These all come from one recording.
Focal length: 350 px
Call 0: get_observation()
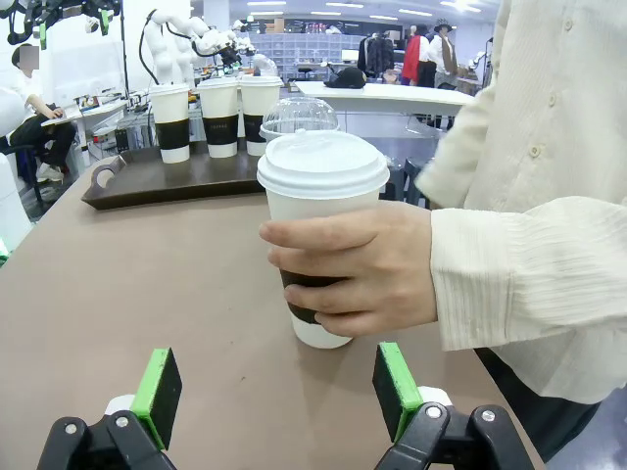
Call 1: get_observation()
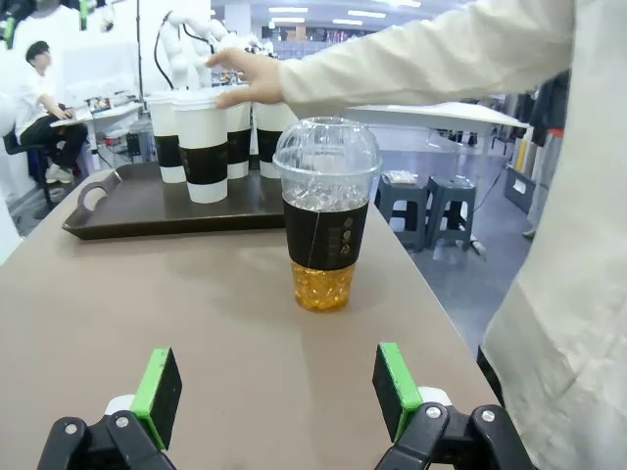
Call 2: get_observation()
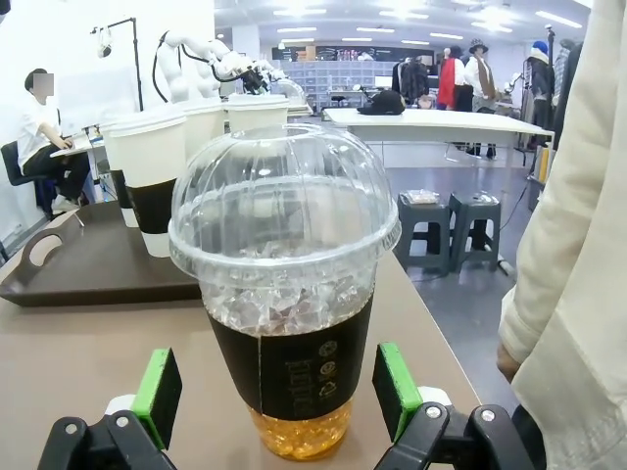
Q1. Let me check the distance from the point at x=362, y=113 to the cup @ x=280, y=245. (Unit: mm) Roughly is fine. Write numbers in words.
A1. One thousand seven hundred twenty-seven millimetres

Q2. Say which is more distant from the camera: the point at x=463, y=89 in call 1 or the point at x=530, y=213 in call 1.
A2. The point at x=530, y=213 in call 1

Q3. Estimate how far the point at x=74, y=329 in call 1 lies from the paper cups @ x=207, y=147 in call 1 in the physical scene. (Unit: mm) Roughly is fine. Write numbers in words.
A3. Three hundred fourteen millimetres

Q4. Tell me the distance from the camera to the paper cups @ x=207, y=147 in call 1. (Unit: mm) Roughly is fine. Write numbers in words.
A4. Four hundred ninety-four millimetres

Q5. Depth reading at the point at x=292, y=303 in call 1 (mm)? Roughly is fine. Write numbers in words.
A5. Three hundred fifty-six millimetres

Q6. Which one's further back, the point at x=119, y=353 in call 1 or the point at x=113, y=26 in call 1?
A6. The point at x=113, y=26 in call 1

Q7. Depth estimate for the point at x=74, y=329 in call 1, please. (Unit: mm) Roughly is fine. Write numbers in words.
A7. Three hundred millimetres

